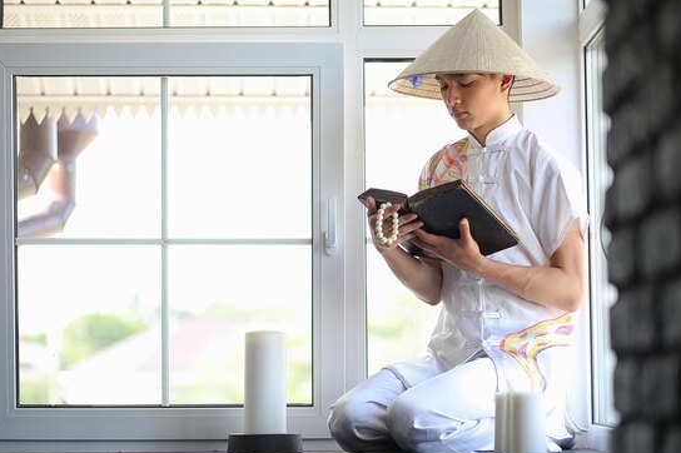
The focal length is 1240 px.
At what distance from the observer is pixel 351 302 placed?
3843mm

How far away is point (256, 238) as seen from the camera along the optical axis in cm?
392

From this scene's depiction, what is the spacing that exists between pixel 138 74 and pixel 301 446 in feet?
4.25

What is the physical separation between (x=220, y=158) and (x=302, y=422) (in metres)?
0.87

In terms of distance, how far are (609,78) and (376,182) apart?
130 inches

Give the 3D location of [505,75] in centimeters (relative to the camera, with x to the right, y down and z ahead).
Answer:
(44, -41, 335)

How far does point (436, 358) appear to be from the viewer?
3.39 metres

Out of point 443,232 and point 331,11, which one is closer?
point 443,232

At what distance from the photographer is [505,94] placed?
339cm

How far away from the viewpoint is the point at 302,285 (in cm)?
389

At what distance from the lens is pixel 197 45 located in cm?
391

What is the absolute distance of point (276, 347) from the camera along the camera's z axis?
3561 mm

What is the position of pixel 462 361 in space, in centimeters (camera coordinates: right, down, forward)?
(32, 35, 328)

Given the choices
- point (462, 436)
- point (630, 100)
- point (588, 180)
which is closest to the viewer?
point (630, 100)

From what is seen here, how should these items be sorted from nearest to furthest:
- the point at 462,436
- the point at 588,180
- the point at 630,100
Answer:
the point at 630,100 → the point at 462,436 → the point at 588,180

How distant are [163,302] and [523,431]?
1.54 metres

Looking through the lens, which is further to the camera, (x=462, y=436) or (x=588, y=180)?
(x=588, y=180)

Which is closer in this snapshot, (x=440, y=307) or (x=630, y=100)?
(x=630, y=100)

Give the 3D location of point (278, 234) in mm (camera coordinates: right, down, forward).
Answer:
(-194, 26, 3903)

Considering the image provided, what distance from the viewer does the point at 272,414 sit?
138 inches

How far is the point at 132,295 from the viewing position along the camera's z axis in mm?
3893

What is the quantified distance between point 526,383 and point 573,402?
0.62 m

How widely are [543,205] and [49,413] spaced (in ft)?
5.52
